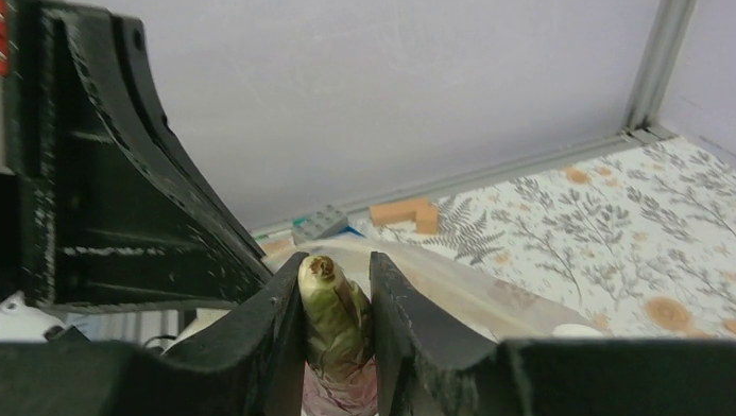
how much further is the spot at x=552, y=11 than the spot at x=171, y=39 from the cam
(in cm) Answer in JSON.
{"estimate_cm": 11.6}
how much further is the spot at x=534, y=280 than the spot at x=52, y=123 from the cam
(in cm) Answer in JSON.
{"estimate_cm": 37.6}
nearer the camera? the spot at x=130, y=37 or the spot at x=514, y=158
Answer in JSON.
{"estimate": "spot at x=130, y=37"}
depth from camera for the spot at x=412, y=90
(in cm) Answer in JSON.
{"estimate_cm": 61.2}
